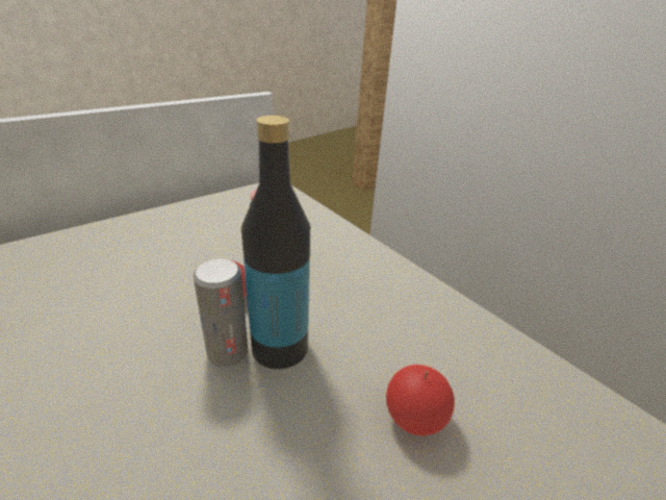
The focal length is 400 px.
<question>What's the z-distance of the bottle at pixel (276, 255) from the camera? Round it.</question>
<answer>roughly 16 inches</answer>
<question>farther from camera: the point at (419, 264) or the point at (304, 259)?</question>
<answer>the point at (419, 264)</answer>
<question>Please report how much more distance separates the camera from the point at (415, 357) than from the point at (144, 483). Round it.</question>
<answer>roughly 6 inches</answer>
<question>Tell me how far into the scene the can at pixel (222, 311) sits, measured from the camera. Round it.</question>
<answer>roughly 18 inches</answer>
<question>What depth does the camera see the point at (355, 480) at? Round it.</question>
<answer>roughly 16 inches</answer>
<question>What's the camera's distance to the point at (221, 310)? Round it.</question>
<answer>roughly 18 inches</answer>
<question>Depth to the point at (501, 238), please. Round it.</question>
<answer>roughly 38 inches</answer>
<question>Distance, the can at pixel (222, 311) to the bottle at pixel (276, 255)? Round it.</question>
<answer>roughly 4 inches</answer>
